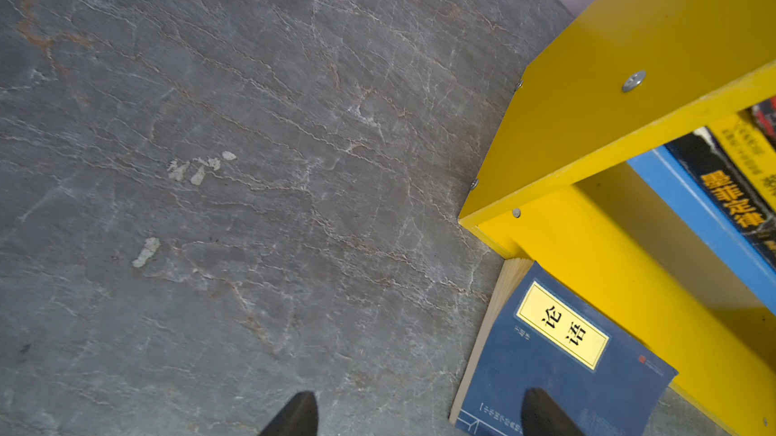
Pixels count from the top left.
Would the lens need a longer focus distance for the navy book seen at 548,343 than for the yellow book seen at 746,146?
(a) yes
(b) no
a
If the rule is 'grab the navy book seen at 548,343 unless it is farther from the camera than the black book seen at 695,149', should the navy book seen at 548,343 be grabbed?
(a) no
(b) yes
a
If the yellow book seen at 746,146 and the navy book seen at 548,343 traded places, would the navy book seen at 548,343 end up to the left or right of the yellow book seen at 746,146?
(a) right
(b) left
a
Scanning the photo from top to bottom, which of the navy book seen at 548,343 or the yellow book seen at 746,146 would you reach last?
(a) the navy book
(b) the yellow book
a
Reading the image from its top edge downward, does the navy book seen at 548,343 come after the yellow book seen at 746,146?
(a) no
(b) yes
b
